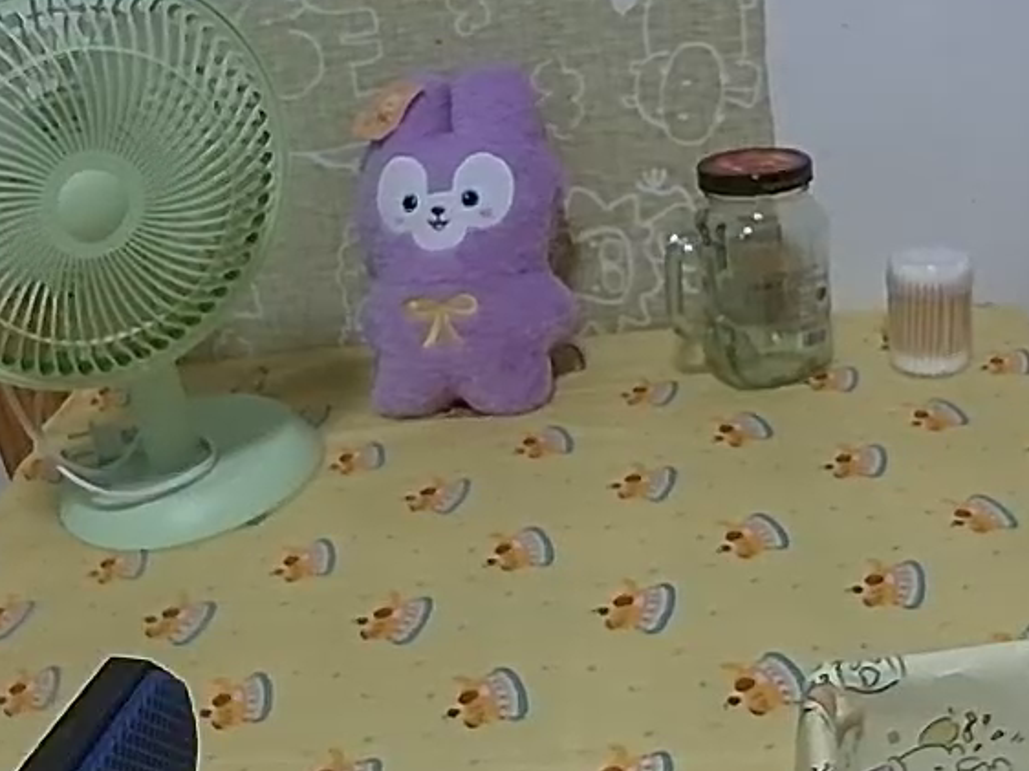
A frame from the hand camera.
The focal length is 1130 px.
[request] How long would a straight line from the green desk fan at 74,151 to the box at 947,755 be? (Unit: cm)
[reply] approximately 44.8 cm
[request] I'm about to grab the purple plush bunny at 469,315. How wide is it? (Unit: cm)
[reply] approximately 12.0 cm
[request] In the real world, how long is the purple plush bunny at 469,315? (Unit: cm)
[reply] approximately 21.8 cm
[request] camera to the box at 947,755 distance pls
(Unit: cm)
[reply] approximately 31.7 cm
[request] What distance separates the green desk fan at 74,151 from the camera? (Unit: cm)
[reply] approximately 47.3 cm
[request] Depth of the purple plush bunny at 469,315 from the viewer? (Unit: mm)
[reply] approximately 689 mm
